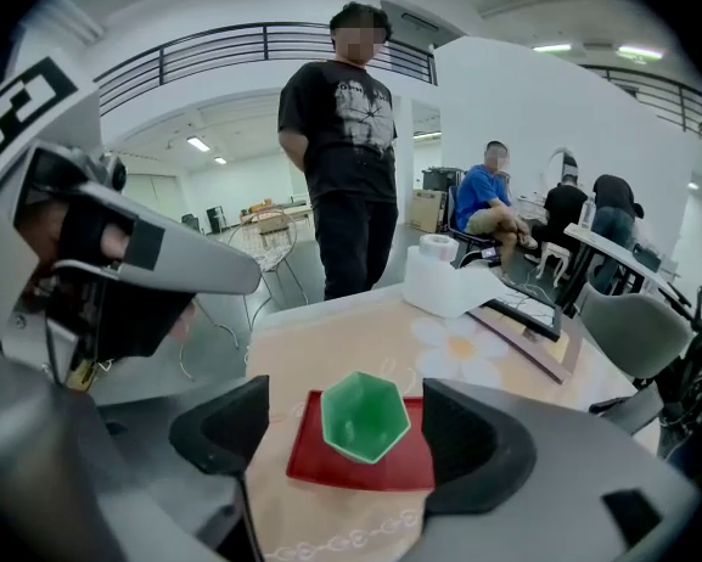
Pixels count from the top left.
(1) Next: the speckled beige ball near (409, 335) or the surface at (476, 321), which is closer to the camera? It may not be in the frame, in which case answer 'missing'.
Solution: missing
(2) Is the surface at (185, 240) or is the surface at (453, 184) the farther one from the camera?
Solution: Probably the surface at (453, 184).
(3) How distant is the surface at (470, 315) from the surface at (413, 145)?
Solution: Looks like 335.6 cm.
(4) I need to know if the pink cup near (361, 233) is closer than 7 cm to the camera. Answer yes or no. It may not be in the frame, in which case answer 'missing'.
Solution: missing
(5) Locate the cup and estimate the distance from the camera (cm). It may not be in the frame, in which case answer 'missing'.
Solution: (366, 419), 15.6 cm
